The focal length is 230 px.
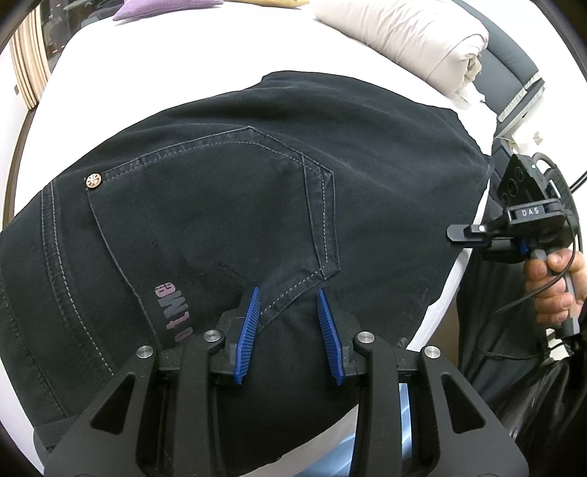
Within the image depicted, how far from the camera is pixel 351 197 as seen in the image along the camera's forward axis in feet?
0.484

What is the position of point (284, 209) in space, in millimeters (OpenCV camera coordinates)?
(-3, -17, 131)

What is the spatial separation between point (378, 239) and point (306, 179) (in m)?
0.061

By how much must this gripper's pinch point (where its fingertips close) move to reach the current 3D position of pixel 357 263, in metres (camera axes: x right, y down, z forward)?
(0.042, -0.020, 0.002)

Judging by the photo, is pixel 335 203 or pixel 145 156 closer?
pixel 145 156

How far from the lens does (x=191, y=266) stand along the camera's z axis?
105mm

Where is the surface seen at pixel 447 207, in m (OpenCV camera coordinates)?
(0.150, -0.030, 0.177)

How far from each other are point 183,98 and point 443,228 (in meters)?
0.288

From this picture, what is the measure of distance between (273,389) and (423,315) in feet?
0.367

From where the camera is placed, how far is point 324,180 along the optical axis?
0.478ft

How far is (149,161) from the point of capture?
0.106 metres

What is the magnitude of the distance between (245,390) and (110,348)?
6.8 centimetres

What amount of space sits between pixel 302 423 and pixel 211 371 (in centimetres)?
6.7

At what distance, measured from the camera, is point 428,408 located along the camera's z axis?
1.70 inches

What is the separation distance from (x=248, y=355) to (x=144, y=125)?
0.149m

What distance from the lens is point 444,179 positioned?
0.192 metres

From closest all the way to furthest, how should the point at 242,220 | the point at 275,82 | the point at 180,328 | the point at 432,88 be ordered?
the point at 180,328
the point at 242,220
the point at 275,82
the point at 432,88

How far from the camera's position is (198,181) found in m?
0.116

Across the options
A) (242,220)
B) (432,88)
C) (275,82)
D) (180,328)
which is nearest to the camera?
(180,328)

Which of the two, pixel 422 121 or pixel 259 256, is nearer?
pixel 259 256

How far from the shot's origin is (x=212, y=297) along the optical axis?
10.4cm

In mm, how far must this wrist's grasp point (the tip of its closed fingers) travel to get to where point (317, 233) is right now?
42

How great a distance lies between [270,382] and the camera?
93 mm

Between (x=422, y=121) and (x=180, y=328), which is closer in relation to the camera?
(x=180, y=328)

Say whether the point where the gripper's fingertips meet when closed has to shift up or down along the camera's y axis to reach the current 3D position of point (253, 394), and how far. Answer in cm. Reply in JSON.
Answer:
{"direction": "down", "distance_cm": 3.8}

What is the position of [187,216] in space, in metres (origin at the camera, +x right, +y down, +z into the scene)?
(-0.053, -0.012, 0.110)

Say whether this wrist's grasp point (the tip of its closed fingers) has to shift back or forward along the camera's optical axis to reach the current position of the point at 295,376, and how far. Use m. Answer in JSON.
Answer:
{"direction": "back", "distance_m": 0.033}
